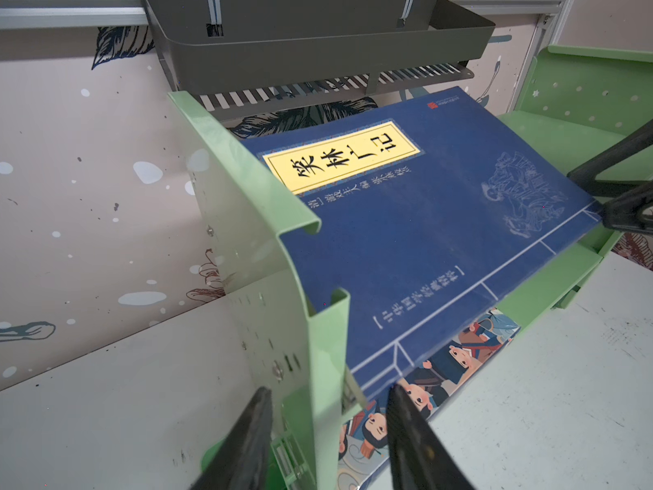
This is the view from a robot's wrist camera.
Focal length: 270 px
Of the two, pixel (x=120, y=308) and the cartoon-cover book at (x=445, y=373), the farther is pixel (x=120, y=308).
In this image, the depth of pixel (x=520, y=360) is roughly 0.424 meters.
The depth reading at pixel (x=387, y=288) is 0.116 meters.
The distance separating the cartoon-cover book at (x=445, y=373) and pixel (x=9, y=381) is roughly 0.611 meters.
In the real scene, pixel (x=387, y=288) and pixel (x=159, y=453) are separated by 0.393 meters, point to point.
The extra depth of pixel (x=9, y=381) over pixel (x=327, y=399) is 0.322 meters.
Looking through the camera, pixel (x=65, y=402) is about 0.390 meters away.
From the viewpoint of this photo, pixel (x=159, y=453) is 0.344 meters away.
